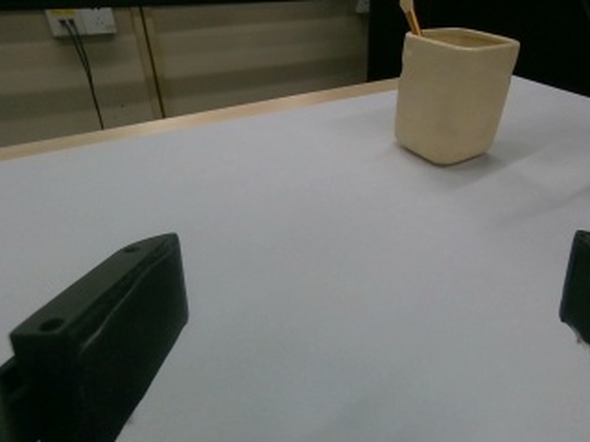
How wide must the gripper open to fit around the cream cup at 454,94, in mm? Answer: 100 millimeters.
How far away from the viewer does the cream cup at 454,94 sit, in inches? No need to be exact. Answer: 14 inches.
